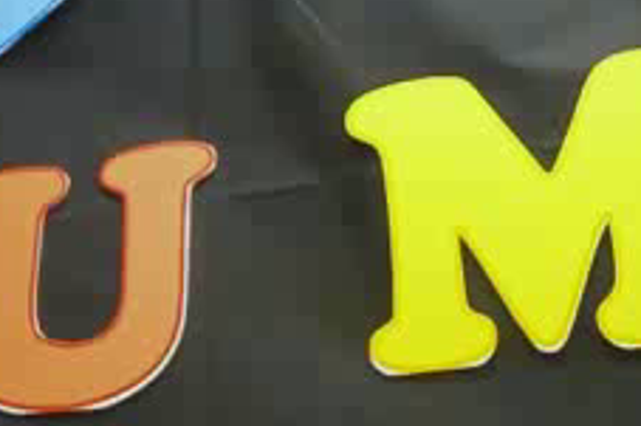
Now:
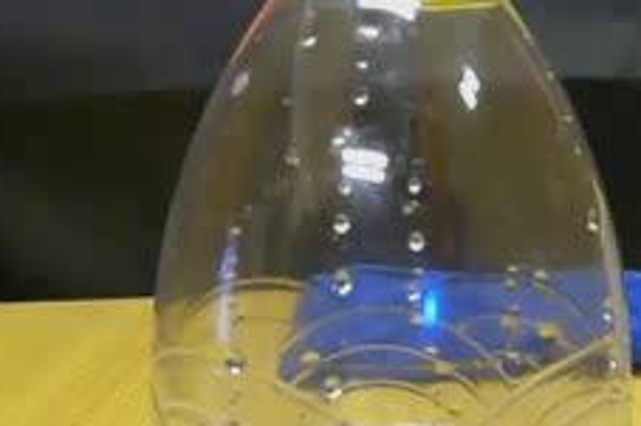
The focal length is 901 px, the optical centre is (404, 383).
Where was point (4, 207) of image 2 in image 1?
out of view
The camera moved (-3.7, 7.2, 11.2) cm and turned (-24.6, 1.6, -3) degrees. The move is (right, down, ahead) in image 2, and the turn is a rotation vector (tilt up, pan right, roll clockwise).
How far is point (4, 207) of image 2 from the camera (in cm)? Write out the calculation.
Match in image 1: out of view, so can't triangulate
Depth ≈ 64.2 cm
